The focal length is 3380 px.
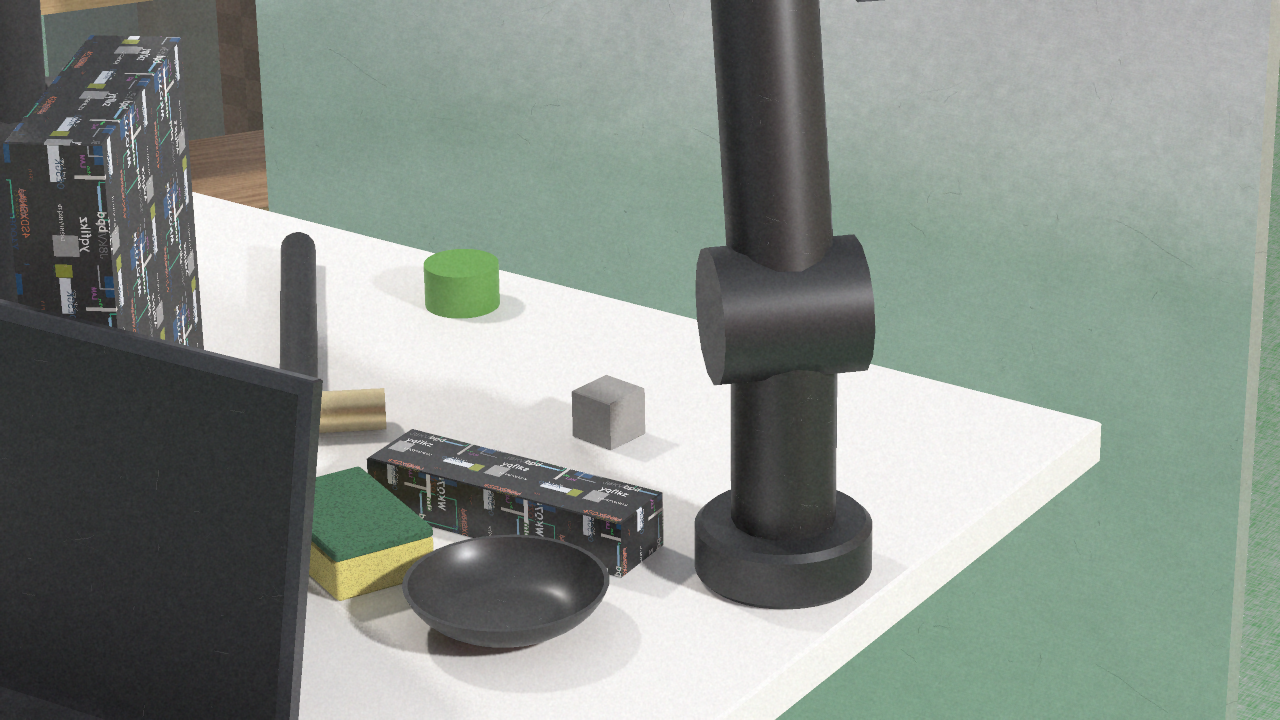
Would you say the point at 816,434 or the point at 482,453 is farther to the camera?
the point at 482,453

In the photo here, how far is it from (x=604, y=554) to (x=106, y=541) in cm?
32.1

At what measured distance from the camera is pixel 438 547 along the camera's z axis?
2.012 m

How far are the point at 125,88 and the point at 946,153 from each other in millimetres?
731

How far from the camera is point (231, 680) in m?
1.759

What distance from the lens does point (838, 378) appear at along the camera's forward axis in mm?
2226

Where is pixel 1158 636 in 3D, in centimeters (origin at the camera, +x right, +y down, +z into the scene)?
(37.4, 20.0, 244.3)

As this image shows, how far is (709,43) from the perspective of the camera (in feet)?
8.157

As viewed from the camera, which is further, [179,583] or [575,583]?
[575,583]

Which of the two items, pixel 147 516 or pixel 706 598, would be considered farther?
pixel 706 598

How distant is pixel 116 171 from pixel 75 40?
1693 mm

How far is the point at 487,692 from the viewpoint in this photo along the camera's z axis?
6.080 feet

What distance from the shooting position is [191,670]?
177.1 centimetres

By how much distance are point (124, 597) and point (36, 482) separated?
0.080 m

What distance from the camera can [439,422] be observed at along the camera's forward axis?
7.128 ft

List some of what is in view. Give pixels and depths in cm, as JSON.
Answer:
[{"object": "cylinder", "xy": [461, 283], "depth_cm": 231.5}, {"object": "bowl", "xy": [506, 589], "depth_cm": 195.3}]

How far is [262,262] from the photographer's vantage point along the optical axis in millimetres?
2424

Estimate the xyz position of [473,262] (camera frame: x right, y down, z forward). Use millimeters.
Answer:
(-115, -67, 2337)
